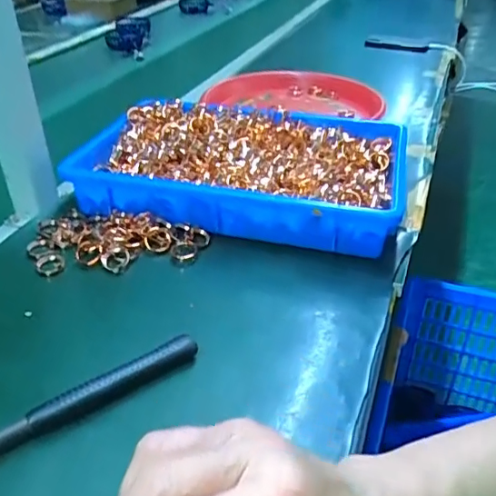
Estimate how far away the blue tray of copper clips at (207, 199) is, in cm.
64.6
